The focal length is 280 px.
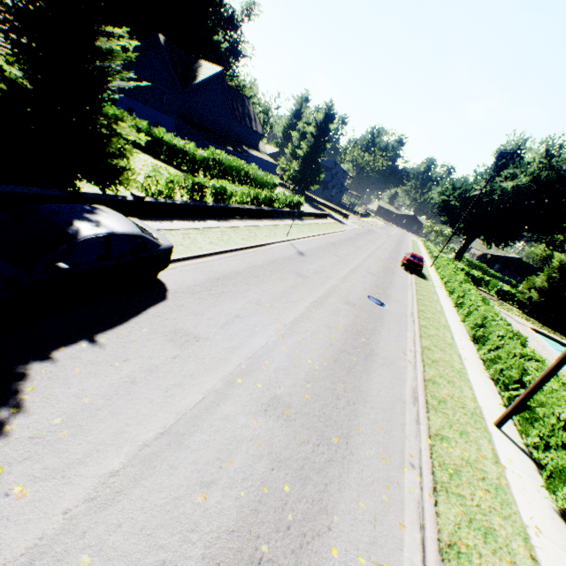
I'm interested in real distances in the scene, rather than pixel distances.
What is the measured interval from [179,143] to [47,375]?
2707cm

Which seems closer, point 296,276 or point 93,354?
point 93,354

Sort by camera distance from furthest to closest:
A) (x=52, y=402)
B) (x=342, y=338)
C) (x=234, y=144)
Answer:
(x=234, y=144)
(x=342, y=338)
(x=52, y=402)

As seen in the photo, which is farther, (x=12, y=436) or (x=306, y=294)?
(x=306, y=294)

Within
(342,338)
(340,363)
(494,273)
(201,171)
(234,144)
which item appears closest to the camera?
(340,363)

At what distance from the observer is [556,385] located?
9.27 m

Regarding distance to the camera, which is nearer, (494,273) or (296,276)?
(296,276)

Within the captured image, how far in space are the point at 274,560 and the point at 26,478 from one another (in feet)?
10.4

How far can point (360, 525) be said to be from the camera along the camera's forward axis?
175 inches

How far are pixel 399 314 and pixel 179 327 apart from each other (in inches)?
457

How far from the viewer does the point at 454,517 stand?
16.8 ft

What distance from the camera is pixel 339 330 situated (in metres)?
10.2

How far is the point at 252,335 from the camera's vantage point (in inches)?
304

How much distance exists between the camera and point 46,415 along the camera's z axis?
4008 mm

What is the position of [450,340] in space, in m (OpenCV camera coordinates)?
(8.28, 2.82, 13.98)

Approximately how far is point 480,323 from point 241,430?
15.8 m

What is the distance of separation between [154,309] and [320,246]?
16090 millimetres

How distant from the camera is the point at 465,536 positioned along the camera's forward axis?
4883 mm

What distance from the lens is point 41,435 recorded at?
377 cm

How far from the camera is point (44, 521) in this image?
3098 millimetres

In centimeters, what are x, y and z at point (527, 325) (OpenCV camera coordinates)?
(2450, 421, 2836)

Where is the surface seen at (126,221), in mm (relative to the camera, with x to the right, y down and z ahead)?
(-3818, -1495, 6883)

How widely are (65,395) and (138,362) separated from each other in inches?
48.9
